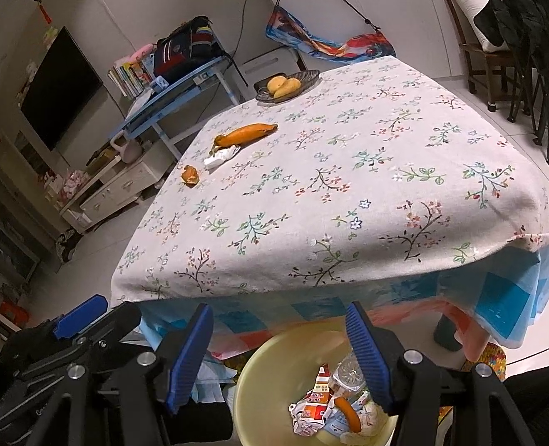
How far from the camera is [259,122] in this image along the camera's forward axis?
1.458 ft

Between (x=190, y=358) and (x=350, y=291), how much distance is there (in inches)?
7.65

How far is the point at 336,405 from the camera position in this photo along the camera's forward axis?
1.182ft

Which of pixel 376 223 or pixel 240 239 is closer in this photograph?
pixel 376 223

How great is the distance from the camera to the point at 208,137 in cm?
51.9

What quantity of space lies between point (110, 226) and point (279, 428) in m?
2.18

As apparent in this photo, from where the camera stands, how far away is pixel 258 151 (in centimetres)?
35.0

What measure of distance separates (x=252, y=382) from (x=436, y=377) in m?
0.32

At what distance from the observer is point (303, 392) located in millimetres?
412

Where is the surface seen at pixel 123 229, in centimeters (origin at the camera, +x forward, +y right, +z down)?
(168.8, -113.1, 2.6)

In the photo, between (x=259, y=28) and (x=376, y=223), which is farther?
(x=259, y=28)

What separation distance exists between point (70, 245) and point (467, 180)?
3278mm

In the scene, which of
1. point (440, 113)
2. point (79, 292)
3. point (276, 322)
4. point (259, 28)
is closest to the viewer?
point (440, 113)

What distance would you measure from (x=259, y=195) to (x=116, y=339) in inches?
7.49

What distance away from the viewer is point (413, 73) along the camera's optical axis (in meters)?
0.33

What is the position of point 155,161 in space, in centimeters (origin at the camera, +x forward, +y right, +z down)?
(161.4, -82.1, -44.0)

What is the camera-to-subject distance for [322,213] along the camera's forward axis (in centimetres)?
19.7

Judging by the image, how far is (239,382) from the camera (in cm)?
29.8

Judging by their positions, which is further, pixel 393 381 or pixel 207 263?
pixel 207 263

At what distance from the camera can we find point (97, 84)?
141.4 centimetres

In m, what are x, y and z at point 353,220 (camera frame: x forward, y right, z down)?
(0.179, 0.057, -0.002)

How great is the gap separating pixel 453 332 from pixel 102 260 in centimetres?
201.4

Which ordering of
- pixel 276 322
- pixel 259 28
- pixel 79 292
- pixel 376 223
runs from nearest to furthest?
pixel 376 223 < pixel 276 322 < pixel 259 28 < pixel 79 292
